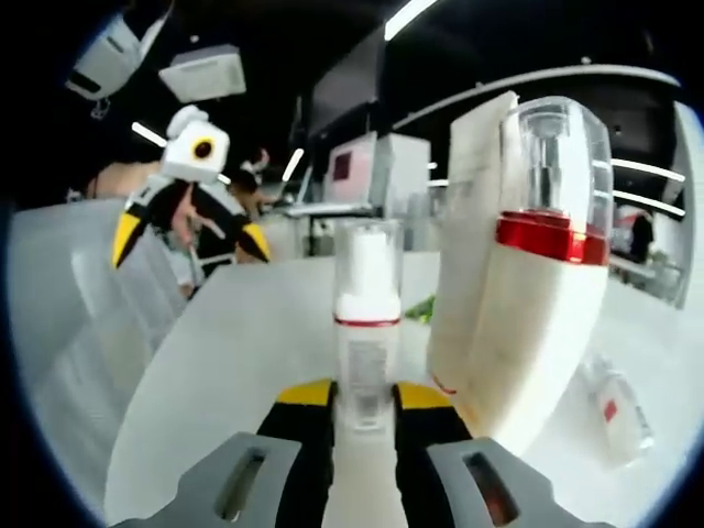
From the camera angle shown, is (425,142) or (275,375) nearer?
(275,375)

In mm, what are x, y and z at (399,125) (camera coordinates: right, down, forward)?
(676, -2991, 3944)

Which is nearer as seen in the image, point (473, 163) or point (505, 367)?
point (505, 367)

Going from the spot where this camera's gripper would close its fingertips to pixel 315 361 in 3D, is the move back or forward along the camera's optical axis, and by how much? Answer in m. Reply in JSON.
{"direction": "forward", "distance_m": 0.060}

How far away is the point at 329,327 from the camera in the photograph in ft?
0.81

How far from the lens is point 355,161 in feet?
2.47

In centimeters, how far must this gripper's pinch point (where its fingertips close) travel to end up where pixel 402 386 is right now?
2.8

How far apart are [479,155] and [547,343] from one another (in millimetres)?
87

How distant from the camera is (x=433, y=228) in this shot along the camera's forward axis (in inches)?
142.16

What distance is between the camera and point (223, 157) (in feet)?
0.67

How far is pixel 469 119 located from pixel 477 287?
92 mm

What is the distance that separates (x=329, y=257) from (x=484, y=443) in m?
0.56

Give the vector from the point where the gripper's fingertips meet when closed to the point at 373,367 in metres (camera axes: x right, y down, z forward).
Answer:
(-0.008, -0.015, -0.031)

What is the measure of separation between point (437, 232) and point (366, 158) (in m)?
3.12

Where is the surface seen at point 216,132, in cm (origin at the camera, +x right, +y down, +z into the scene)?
(-16.1, -15.4, 17.8)

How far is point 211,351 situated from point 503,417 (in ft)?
0.76

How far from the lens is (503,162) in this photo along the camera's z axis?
0.249ft

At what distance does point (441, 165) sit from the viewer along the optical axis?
4.82 m

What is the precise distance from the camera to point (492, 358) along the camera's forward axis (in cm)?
7.0

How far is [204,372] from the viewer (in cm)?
15.0

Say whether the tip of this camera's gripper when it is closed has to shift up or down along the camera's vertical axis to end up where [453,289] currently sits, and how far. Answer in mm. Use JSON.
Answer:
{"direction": "up", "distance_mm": 48}

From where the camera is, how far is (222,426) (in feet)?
0.34

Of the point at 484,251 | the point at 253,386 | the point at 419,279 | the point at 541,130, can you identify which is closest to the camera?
the point at 541,130

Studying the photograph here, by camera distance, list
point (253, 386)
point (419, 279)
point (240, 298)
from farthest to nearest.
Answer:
1. point (419, 279)
2. point (240, 298)
3. point (253, 386)

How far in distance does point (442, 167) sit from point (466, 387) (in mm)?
5675

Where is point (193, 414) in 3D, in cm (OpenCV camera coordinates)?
(-11.8, 9.5, 10.5)

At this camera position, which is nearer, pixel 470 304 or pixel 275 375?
pixel 470 304
